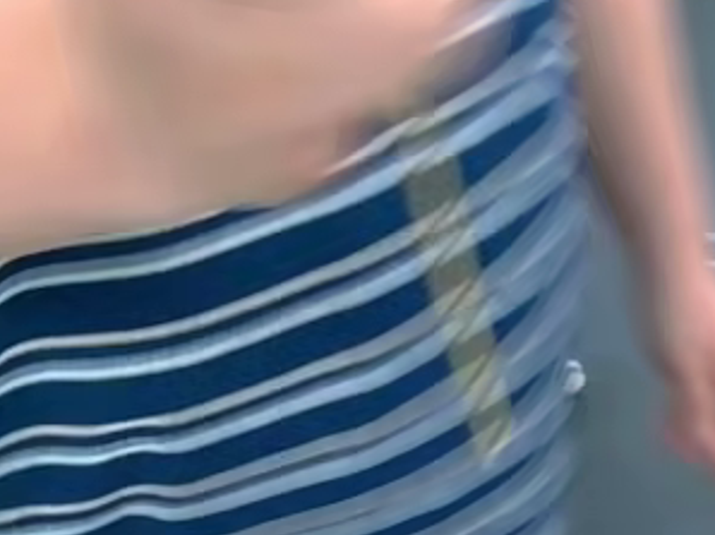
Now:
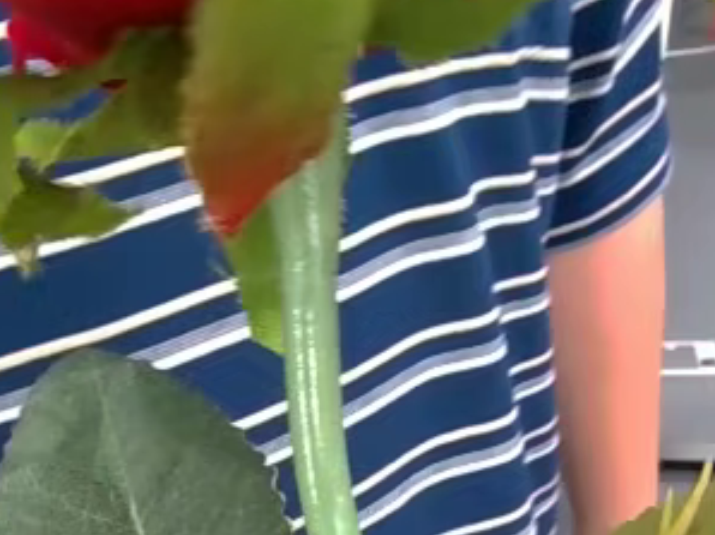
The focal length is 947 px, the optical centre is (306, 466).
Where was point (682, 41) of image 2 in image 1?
out of view
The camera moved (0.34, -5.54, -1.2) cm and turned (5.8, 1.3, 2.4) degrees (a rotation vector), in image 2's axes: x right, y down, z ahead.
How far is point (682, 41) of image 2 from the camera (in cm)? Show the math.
In image 1: out of view, so can't triangulate
Depth ~ 361.0 cm
